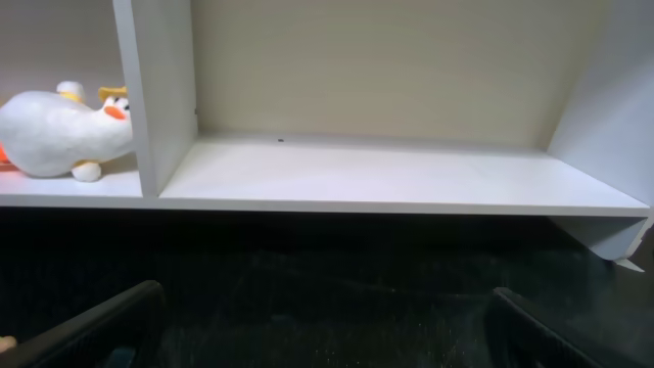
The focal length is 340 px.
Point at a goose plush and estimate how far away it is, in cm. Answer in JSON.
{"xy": [62, 137], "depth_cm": 28.7}
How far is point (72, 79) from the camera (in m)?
0.404
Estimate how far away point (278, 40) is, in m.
0.432
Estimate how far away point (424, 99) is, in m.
0.487
